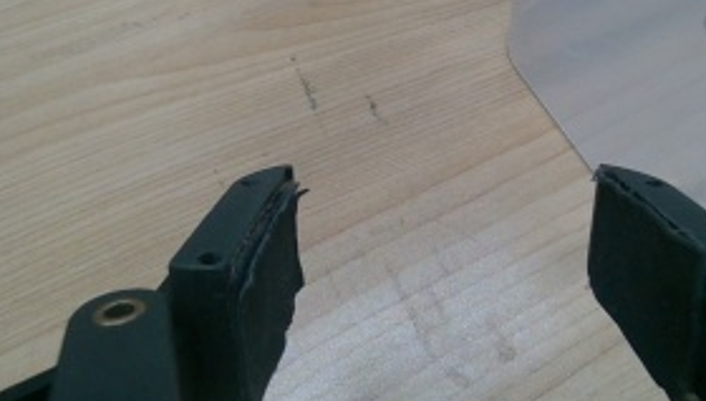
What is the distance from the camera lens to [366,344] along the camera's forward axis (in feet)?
0.568

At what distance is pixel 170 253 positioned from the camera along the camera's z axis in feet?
0.638

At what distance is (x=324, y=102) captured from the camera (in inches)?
8.49

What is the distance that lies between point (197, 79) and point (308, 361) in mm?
124

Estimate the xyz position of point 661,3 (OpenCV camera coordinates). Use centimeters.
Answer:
(7.6, -4.8, 12.7)

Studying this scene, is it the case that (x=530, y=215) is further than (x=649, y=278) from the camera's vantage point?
Yes

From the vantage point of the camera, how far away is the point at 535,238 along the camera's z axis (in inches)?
7.13

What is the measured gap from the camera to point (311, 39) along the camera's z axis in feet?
0.757

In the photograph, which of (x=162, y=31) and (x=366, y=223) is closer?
(x=366, y=223)

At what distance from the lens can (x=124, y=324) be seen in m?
0.067

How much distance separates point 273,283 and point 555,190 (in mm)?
132

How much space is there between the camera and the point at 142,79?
0.758 feet

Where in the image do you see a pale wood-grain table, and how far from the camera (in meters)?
(107, 34), 0.245 meters

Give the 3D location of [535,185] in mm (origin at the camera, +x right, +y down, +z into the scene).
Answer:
(65, -5, 190)

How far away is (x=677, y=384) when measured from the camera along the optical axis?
7.6 cm

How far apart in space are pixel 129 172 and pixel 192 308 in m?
0.156

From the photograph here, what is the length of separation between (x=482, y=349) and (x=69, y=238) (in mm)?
148

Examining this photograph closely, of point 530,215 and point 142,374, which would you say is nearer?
point 142,374
